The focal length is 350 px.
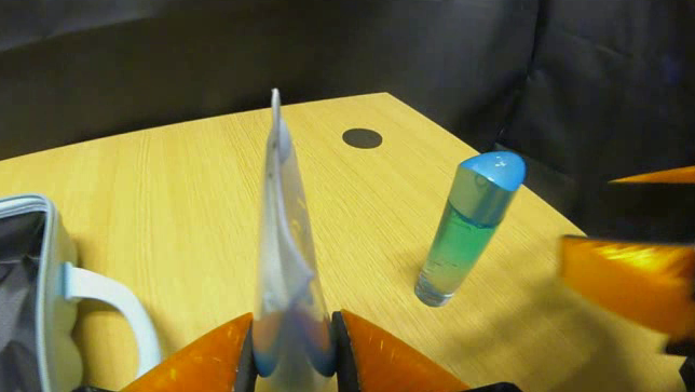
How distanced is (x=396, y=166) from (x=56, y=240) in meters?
0.368

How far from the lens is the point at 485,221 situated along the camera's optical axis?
0.188 m

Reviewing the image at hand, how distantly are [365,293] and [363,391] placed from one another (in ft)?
0.603

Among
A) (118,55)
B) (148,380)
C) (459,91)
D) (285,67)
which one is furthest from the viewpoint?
(459,91)

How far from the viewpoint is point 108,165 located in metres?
0.352

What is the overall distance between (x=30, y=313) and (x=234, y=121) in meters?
0.393

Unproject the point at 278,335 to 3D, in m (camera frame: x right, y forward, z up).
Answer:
(-0.022, 0.107, -0.055)

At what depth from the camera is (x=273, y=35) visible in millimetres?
427

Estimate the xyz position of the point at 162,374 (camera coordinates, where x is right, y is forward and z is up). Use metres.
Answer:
(-0.054, 0.082, -0.065)

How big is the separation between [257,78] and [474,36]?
0.434m

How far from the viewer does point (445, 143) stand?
1.551 feet

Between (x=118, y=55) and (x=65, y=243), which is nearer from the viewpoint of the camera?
(x=65, y=243)

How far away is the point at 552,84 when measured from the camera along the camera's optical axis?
0.596 meters

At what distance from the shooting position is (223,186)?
352 mm

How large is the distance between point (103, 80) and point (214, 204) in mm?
256

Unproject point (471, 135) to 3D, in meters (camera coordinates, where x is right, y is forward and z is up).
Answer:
(0.288, 0.741, 0.151)

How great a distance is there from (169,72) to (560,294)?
544mm

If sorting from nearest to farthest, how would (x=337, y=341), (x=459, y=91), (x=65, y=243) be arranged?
(x=337, y=341)
(x=65, y=243)
(x=459, y=91)

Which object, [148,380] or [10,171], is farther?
[10,171]

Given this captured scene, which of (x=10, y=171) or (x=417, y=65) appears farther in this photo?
(x=417, y=65)

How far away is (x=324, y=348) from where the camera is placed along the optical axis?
0.370 ft

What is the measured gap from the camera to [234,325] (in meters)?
0.126

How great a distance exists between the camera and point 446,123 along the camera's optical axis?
687 mm
